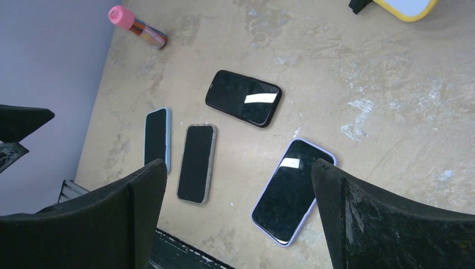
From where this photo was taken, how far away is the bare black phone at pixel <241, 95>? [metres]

About 0.43 metres.

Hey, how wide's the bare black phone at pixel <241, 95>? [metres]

About 0.08 metres.

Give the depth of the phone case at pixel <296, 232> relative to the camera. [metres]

About 0.34 metres.

